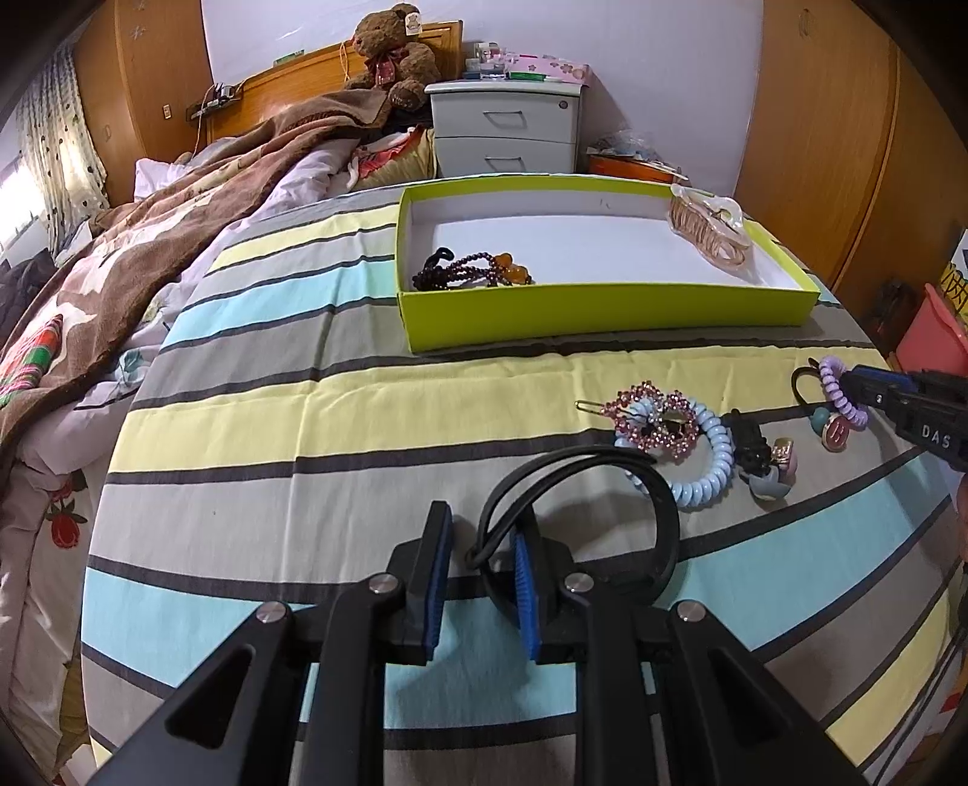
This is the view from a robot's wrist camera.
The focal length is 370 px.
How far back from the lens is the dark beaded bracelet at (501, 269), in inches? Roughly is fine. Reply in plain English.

8 inches or so.

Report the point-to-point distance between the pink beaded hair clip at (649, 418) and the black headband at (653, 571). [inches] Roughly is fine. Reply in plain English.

About 2 inches.

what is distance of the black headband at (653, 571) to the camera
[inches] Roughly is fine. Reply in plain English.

The depth is 4 inches.

